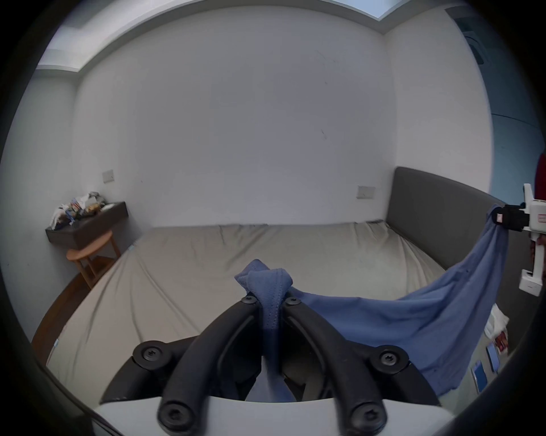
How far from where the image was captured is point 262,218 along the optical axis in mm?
1156

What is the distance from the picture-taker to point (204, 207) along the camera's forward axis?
3.591 ft

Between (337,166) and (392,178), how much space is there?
0.543 metres

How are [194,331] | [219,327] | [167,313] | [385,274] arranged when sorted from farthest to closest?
[385,274] > [167,313] > [194,331] > [219,327]

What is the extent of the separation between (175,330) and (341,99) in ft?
5.024

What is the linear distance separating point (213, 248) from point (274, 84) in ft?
3.626

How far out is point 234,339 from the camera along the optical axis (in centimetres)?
5.7

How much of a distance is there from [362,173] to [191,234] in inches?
51.86

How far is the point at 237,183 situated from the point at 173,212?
1.815ft

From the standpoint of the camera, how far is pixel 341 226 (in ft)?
3.792

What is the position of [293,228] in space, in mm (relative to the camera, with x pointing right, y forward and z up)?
(140, 1121, -70)

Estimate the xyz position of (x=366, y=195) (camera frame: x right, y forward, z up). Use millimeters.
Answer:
(744, 1144, 190)

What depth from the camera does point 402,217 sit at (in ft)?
3.210

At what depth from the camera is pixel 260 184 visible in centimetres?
106.7

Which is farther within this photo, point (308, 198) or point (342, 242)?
point (308, 198)

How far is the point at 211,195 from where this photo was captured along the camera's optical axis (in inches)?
41.97

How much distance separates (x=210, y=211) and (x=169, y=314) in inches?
30.53

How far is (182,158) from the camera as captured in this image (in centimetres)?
94.8

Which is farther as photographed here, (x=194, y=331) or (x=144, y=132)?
(x=144, y=132)

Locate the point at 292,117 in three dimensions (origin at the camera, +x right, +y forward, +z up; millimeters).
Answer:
(122, 911, 653)

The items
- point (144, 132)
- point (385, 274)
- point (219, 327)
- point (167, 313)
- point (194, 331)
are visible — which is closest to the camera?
point (219, 327)

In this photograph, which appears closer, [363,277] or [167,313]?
[167,313]

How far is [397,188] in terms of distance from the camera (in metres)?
1.016
